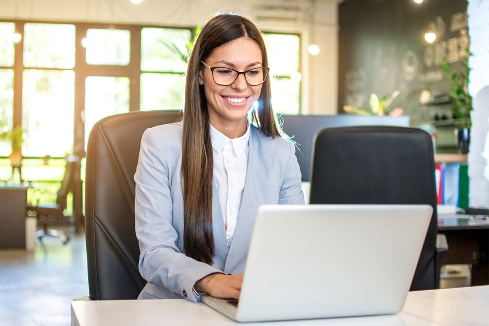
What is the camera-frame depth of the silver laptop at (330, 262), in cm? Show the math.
Opposite edges: (201, 295), (409, 290)
Actual size across the view ≈ 30.6 cm
Size in the image = √((409 - 201)² + (295 - 290)²) = 208 px
Focal length ≈ 580 px
Distance from the camera = focal length × actual size / size in the image = 580 × 30.6 / 208 = 85.3 cm
